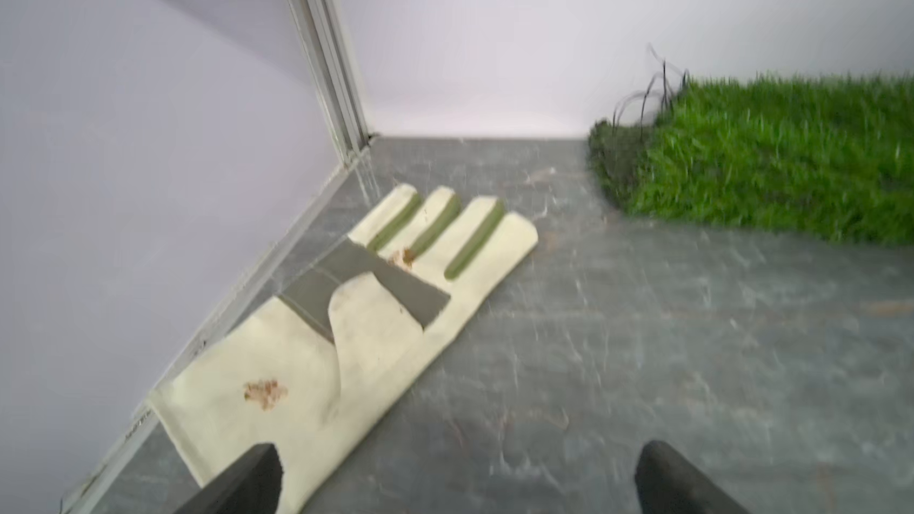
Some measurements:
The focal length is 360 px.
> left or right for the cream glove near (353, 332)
left
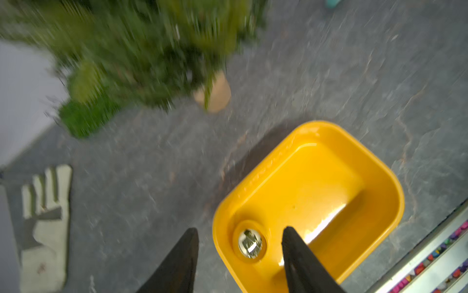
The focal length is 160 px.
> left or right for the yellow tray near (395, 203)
right
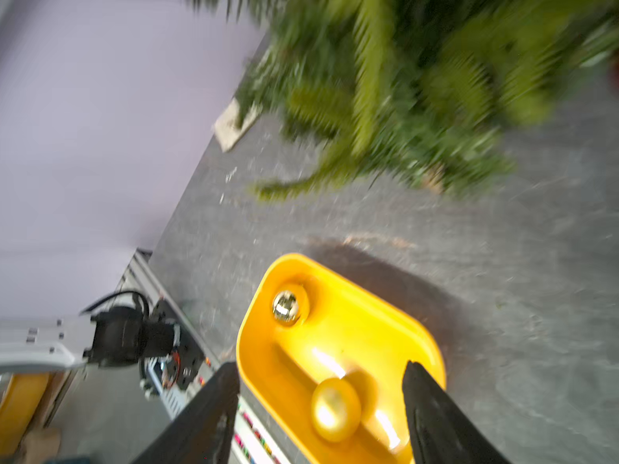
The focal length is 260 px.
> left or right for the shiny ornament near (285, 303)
left
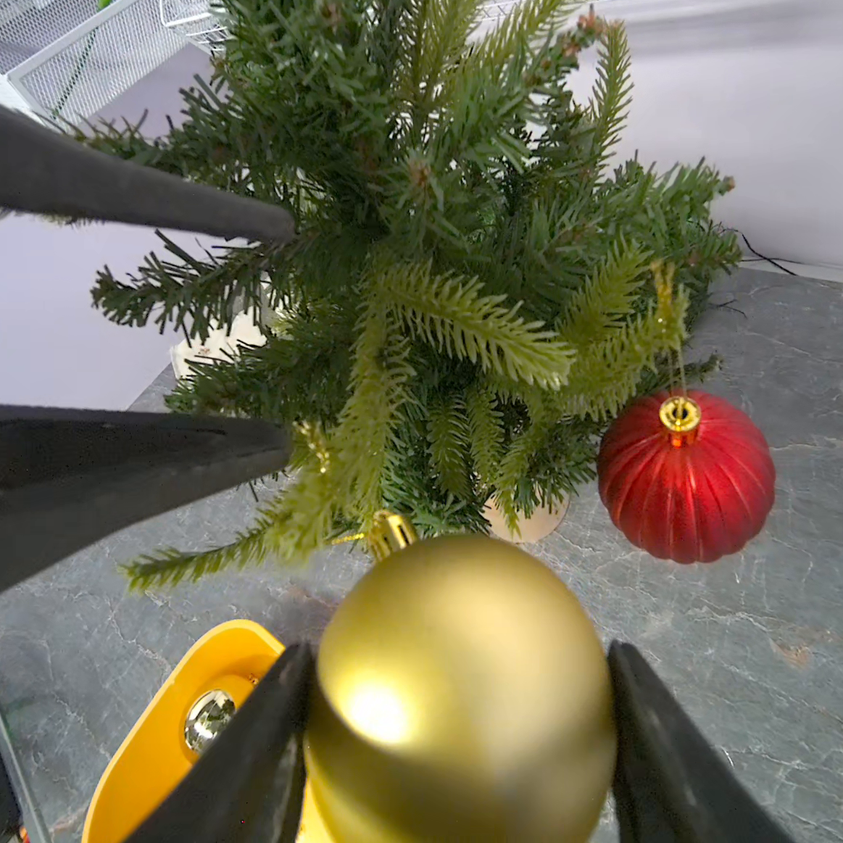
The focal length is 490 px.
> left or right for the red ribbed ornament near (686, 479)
right
